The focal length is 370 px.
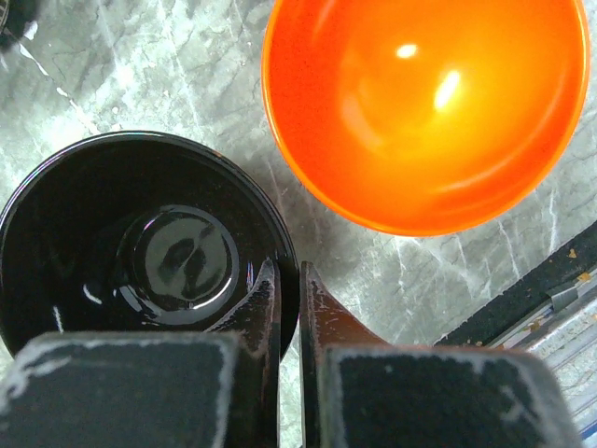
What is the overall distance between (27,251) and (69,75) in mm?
93

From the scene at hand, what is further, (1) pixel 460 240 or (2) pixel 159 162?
(1) pixel 460 240

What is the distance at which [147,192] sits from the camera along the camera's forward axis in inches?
6.55

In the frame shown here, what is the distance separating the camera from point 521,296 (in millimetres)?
212

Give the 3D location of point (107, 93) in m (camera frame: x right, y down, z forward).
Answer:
(-0.094, -0.065, 0.179)

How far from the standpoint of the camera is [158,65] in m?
0.18

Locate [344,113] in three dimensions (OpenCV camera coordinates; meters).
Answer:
(0.020, -0.049, 0.158)

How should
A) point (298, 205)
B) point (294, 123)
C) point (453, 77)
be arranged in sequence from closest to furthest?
point (294, 123)
point (453, 77)
point (298, 205)

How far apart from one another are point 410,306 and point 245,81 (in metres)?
0.14

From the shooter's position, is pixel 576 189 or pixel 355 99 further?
pixel 576 189

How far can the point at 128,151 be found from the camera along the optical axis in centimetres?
14.0

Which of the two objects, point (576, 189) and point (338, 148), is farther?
point (576, 189)

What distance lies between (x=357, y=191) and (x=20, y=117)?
0.559ft

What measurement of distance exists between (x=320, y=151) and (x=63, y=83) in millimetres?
136

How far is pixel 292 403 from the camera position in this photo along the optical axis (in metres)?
0.20

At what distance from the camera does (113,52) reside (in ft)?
0.58

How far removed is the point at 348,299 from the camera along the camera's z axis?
19.4 cm

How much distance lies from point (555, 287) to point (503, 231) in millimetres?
59

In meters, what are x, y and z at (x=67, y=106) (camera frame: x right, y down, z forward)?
(-0.114, -0.059, 0.179)

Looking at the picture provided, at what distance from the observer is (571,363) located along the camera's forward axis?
20.0cm

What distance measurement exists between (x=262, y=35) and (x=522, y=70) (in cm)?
11.6

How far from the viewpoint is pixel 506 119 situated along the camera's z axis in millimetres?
149

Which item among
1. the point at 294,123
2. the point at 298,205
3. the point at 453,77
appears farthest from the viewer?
the point at 298,205
